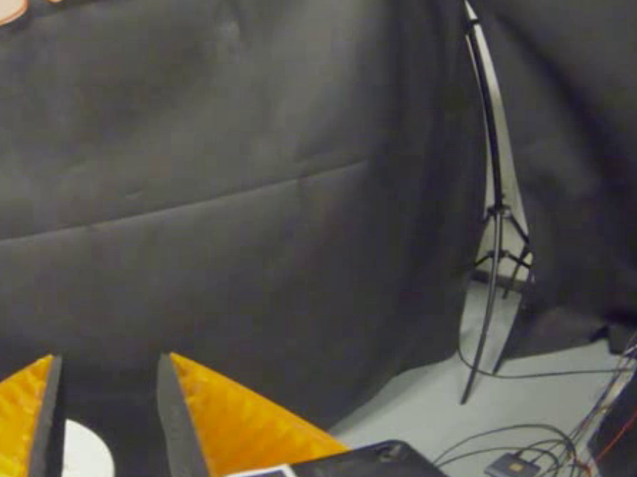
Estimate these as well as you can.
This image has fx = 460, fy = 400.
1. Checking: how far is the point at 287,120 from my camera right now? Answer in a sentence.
The point at 287,120 has a depth from the camera of 77.3 cm.
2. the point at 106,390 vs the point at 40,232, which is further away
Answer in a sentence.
Checking the point at 106,390 against the point at 40,232, the farther from the camera turns out to be the point at 106,390.
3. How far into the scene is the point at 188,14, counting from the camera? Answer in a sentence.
From the viewpoint of this photo, the point at 188,14 is 64.9 cm away.
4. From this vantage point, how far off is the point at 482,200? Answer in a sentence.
Along the camera's viewing axis, the point at 482,200 is 115.3 cm out.
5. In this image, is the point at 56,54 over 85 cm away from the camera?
No
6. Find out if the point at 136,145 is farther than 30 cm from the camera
Yes
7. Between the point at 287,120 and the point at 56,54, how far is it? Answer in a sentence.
A straight line from the point at 56,54 to the point at 287,120 would be 41.3 cm long.
